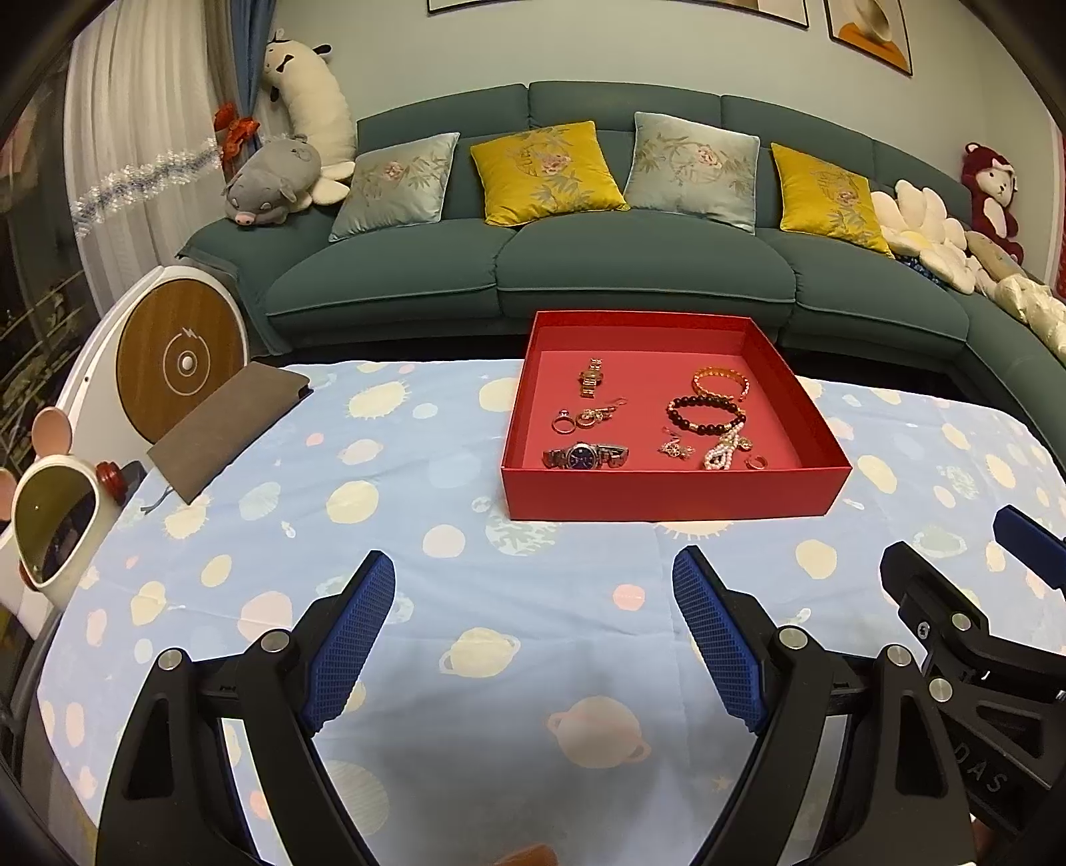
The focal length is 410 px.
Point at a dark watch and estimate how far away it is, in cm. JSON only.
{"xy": [583, 455], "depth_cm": 29.6}
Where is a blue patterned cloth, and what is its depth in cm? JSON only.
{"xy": [534, 695], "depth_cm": 18.6}
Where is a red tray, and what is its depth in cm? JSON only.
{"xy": [649, 353], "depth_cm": 42.7}
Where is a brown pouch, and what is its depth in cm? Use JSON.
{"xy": [250, 404], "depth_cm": 39.1}
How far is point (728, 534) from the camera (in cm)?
24.9
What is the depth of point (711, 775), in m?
0.140
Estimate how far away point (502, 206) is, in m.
1.028
